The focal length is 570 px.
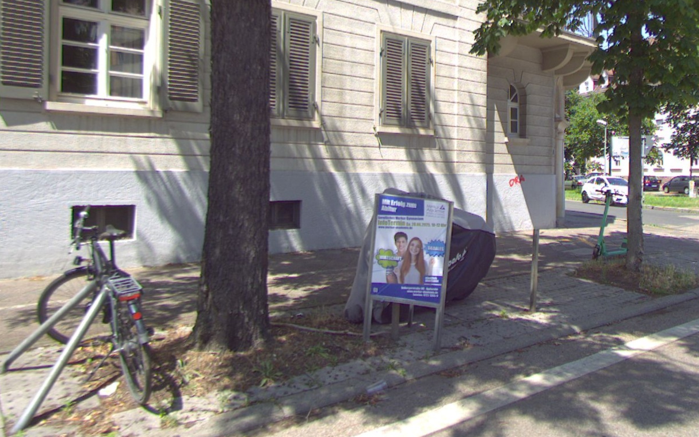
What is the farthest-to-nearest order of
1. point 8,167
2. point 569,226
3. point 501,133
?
point 569,226
point 501,133
point 8,167

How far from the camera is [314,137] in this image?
9653 mm

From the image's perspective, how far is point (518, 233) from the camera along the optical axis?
481 inches

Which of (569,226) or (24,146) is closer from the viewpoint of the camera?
(24,146)

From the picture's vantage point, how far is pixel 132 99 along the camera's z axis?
8.22 m

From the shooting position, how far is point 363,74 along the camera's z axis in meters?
10.1

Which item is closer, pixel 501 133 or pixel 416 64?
pixel 416 64

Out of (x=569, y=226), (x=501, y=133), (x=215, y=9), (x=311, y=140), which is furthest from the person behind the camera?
(x=569, y=226)

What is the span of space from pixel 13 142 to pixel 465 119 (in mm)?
7730

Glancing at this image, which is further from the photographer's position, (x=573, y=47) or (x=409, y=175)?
(x=573, y=47)

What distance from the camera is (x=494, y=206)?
12531mm

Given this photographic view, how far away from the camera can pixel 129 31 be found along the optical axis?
840cm

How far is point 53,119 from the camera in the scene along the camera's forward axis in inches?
298

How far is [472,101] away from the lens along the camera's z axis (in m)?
11.6

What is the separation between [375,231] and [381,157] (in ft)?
18.5

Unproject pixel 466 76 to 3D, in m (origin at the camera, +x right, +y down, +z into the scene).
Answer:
(2.41, -2.80, 11.41)

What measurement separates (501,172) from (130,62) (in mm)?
7844

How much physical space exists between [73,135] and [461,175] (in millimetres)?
6975

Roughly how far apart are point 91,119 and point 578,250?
311 inches

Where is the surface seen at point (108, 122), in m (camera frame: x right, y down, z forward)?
(-3.17, -1.25, 7.94)

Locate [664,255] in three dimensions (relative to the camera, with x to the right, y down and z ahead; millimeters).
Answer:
(5598, 649, 9704)

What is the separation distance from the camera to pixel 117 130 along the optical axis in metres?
8.00

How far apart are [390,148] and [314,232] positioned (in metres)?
2.16
